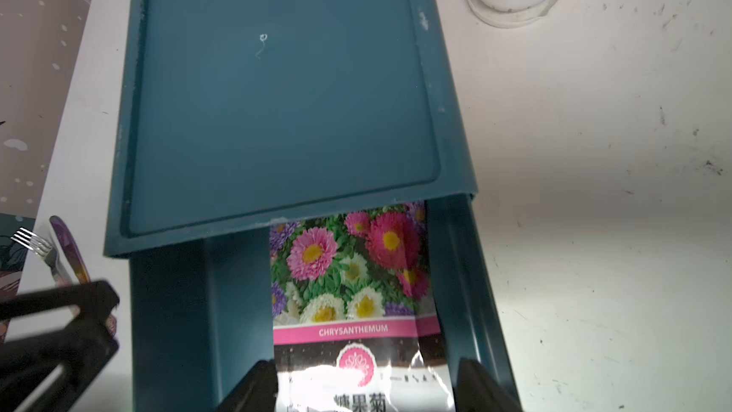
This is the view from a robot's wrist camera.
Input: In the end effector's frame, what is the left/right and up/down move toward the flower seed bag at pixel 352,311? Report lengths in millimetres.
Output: 7 millimetres to the left, then 42 millimetres down
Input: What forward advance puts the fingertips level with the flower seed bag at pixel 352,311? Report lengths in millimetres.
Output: 70 millimetres
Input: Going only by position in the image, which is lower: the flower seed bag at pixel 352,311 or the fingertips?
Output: the fingertips
